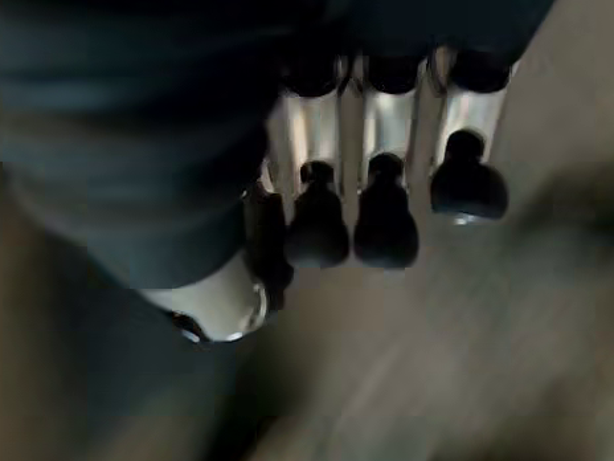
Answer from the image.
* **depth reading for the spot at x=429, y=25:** 9.6 cm.
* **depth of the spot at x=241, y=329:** 12.1 cm.
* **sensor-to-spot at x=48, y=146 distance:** 6.7 cm.
